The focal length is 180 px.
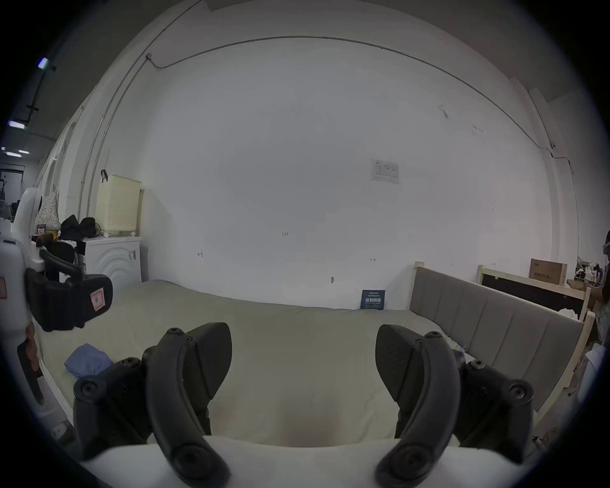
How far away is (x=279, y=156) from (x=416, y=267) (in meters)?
1.228

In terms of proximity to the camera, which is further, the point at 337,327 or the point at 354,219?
the point at 354,219

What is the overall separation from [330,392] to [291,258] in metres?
0.859

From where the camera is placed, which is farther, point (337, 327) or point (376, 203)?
point (376, 203)

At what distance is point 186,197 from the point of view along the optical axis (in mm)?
1188

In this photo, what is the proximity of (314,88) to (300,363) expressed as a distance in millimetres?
1797

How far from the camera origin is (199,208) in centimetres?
118.9

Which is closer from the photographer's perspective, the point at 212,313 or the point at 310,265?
the point at 212,313

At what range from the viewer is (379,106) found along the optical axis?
3.672 ft

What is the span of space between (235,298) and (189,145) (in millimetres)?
1309

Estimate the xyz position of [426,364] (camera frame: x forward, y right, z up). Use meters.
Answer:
(0.051, 0.048, -0.048)

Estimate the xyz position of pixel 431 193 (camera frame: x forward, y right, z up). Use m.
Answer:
(1.145, 0.982, 0.399)

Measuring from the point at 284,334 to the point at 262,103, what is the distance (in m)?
1.608

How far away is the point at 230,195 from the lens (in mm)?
1180

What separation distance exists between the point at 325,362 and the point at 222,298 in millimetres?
816

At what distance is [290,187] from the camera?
3.838 feet

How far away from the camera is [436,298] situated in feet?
2.640

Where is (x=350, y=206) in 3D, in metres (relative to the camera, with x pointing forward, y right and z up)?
(1.166, 0.305, 0.254)

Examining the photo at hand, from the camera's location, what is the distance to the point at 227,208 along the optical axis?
46.61 inches

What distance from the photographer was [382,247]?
1.171m

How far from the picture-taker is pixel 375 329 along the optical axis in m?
0.828
